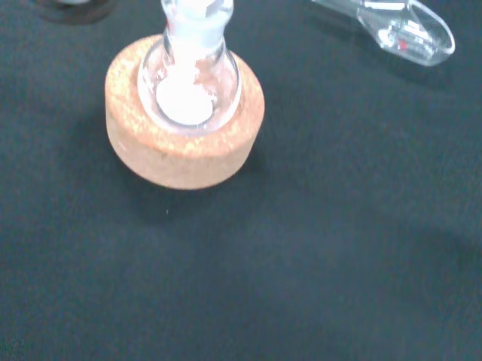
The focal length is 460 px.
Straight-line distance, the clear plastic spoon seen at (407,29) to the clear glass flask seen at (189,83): 0.192 metres.
